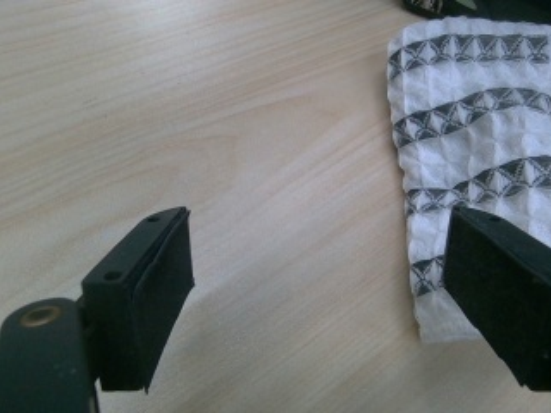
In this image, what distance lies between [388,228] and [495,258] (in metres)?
0.087

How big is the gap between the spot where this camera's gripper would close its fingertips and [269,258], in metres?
0.043

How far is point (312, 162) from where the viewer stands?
17.4cm

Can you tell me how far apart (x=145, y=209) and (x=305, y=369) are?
0.088 meters

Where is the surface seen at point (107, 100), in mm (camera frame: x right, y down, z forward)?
(-77, -49, 173)

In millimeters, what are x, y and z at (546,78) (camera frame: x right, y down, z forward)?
(116, -55, 156)

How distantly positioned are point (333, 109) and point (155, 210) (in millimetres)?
100

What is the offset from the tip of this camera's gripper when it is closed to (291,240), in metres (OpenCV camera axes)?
(-0.004, 0.006, 0.043)

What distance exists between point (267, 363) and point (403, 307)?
5.9cm

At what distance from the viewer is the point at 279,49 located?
0.663 ft

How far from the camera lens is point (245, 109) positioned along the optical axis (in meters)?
0.182

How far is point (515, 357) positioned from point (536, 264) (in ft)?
0.065

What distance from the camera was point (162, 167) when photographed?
162mm

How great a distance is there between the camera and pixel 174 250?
84 mm

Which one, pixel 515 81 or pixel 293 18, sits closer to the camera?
pixel 515 81

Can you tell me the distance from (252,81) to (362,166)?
0.230 ft

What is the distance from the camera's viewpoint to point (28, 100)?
16.7 centimetres

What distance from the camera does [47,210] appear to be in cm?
14.7

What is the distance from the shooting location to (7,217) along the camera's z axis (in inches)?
5.66

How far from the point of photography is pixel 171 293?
82mm

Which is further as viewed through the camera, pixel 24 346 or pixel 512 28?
pixel 512 28

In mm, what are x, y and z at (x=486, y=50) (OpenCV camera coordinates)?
(95, -70, 165)

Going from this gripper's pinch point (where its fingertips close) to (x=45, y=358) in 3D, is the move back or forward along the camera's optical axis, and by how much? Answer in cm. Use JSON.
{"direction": "back", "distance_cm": 6.0}

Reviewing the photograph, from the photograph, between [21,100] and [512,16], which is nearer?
[21,100]

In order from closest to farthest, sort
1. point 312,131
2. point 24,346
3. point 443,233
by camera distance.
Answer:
point 24,346 < point 443,233 < point 312,131

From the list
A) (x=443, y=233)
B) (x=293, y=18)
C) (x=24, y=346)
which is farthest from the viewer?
(x=293, y=18)

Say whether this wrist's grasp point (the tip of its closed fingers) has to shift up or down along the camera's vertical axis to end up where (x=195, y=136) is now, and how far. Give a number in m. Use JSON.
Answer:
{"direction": "up", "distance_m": 0.039}
